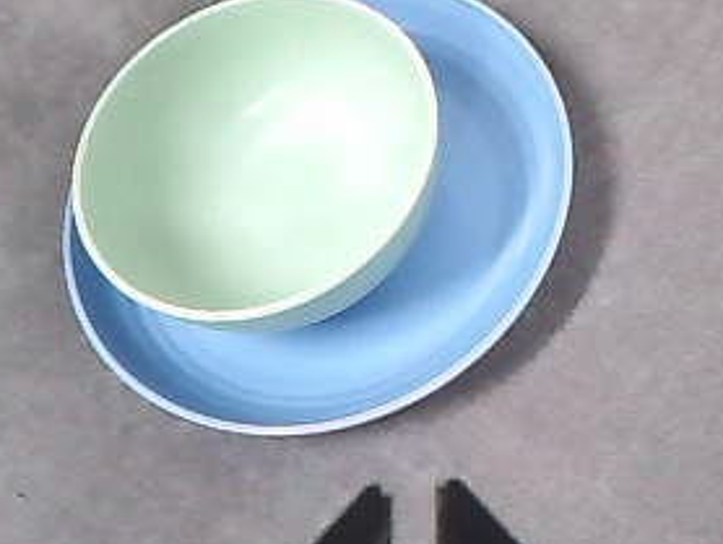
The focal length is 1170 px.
[request] distance camera the spot at pixel (586, 412)
Measure in cm.
[reply] Looking through the camera, the spot at pixel (586, 412) is about 40.5 centimeters away.
[request] Could you tell me how far apart the spot at pixel (586, 412) and the spot at pixel (622, 269) really are? Measure in cm.
[reply] Between the spot at pixel (586, 412) and the spot at pixel (622, 269), the distance is 5.7 centimeters.
[request] Give an estimate of the distance between the spot at pixel (396, 282) and the spot at pixel (292, 334). Measure in cm.
[reply] As the crow flies, the spot at pixel (396, 282) to the spot at pixel (292, 334) is 4.5 centimeters.
[request] Not the pixel distance, the real one: how far is the spot at pixel (477, 261) from the spot at pixel (185, 11)? Measure in cm.
[reply] The vector from the spot at pixel (477, 261) to the spot at pixel (185, 11) has a length of 20.0 centimeters.
[request] What's the range from the camera to the spot at pixel (477, 261)? Measure in cm.
[reply] The spot at pixel (477, 261) lies at roughly 43.6 centimeters from the camera.
[request] Tell which is farther away: the spot at pixel (185, 11) or the spot at pixel (292, 334).
[reply] Looking at the spot at pixel (185, 11) and the spot at pixel (292, 334), the one further back is the spot at pixel (185, 11).
[request] What's the extra depth of the spot at pixel (396, 282) beyond the spot at pixel (708, 508)? Measure in cm.
[reply] Relative to the spot at pixel (708, 508), the spot at pixel (396, 282) is further back by 6.0 centimeters.
[request] What's the depth of the spot at pixel (622, 269) in this frame? Measure in cm.
[reply] By my estimate, the spot at pixel (622, 269) is 42.6 centimeters from the camera.
